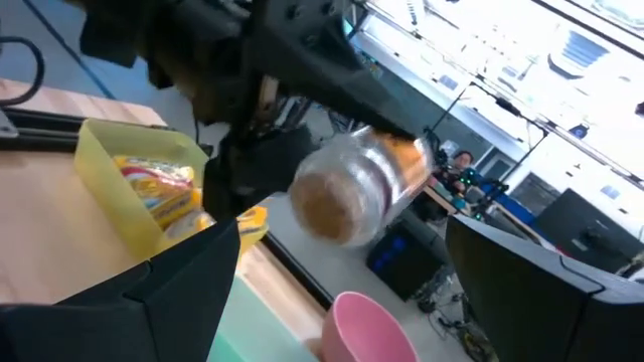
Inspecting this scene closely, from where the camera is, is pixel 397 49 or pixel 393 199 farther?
pixel 397 49

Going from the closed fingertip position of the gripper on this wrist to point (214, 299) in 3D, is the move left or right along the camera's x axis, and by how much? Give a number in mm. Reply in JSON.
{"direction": "left", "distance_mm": 38}

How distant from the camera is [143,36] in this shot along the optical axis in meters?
0.18

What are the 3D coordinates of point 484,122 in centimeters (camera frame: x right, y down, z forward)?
(212.9, -74.2, 423.9)

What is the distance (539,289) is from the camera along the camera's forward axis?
0.227ft

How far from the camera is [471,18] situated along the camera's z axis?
409.4 centimetres

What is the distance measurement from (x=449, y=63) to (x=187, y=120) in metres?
3.37

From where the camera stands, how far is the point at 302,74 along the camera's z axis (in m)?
0.13

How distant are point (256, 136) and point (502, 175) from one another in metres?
4.67

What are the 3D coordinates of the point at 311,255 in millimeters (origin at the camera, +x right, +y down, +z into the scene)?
(-67, 577, 2482)

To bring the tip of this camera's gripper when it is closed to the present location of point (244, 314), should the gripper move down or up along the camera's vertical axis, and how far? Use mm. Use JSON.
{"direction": "down", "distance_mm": 138}

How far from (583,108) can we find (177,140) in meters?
4.64

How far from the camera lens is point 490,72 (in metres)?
4.14

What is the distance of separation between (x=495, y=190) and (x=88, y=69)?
13.344 ft

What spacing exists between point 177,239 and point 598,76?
477.0 centimetres

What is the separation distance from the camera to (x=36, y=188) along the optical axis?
1.285ft

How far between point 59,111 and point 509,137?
4.59m

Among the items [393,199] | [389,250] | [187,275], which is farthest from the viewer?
[389,250]

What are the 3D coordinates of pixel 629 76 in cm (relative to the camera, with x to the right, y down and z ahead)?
(334.0, -110.6, 351.7)

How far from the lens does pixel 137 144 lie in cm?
54.2

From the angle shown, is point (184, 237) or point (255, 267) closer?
point (184, 237)

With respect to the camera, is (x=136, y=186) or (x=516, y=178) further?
(x=516, y=178)

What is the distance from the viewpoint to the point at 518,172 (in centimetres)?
412.8

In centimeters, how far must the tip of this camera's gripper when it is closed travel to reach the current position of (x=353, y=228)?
1.3

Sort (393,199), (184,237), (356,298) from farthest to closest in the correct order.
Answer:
(356,298), (184,237), (393,199)

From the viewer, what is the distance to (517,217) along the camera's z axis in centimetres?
329.0

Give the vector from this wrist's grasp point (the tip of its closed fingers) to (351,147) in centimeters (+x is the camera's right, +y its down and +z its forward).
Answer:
(0.2, -3.1, 2.0)
